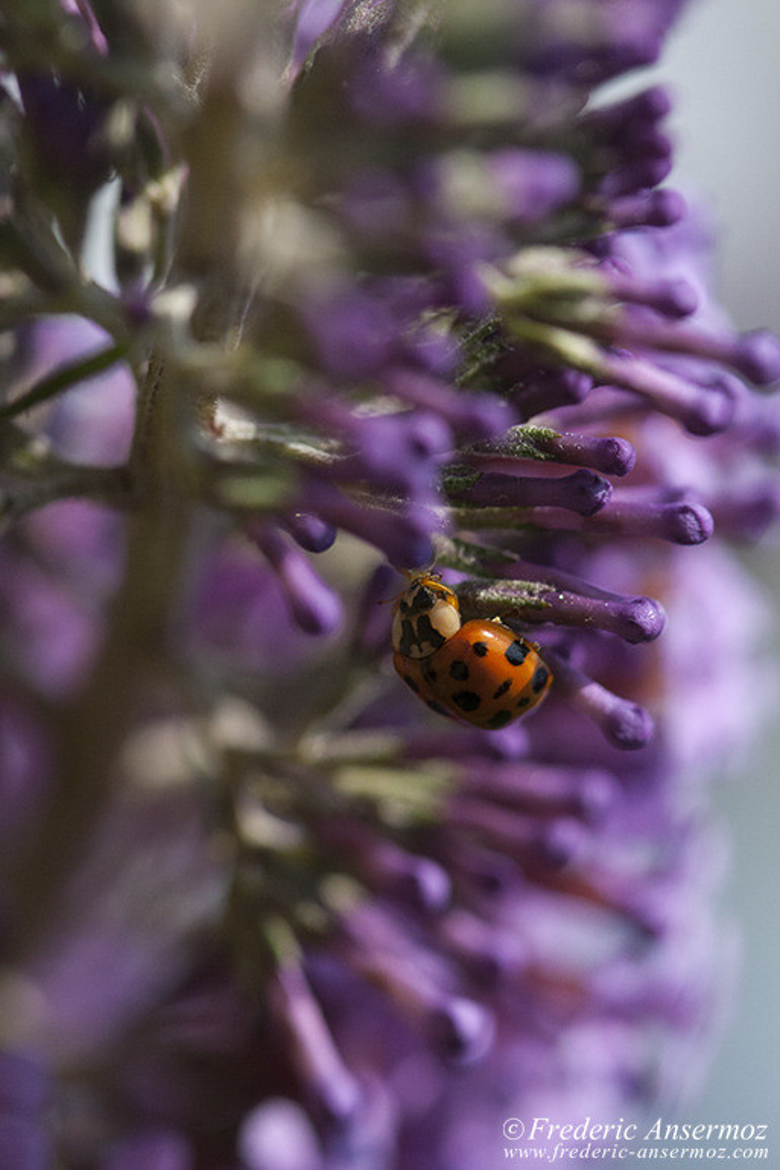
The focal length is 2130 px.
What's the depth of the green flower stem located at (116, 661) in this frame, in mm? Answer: around 112 mm
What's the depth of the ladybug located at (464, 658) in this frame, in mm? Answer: around 87 mm
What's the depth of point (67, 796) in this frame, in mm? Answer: around 117 mm
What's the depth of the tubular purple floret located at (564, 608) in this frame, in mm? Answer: around 86 mm
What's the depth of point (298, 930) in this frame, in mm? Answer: around 103 mm
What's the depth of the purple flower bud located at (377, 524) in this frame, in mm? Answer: around 85 mm
